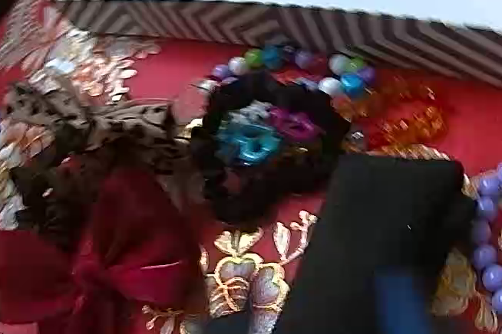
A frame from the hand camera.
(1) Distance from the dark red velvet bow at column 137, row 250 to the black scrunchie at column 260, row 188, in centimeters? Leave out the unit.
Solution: 6.0
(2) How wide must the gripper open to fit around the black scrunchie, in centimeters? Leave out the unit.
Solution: 6.1
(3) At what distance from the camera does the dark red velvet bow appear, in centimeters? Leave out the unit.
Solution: 18.9
